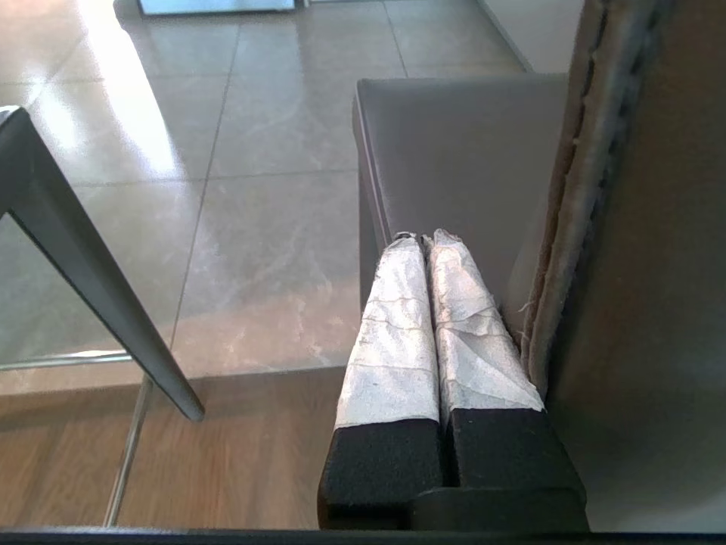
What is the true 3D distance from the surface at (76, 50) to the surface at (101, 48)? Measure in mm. ~90 mm
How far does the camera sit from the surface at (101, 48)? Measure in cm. ~186.0 cm
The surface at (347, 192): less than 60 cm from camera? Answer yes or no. no
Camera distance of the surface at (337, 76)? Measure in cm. ~171.4 cm
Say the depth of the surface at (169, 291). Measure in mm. ~1054 mm
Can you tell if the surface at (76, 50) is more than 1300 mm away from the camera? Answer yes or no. yes
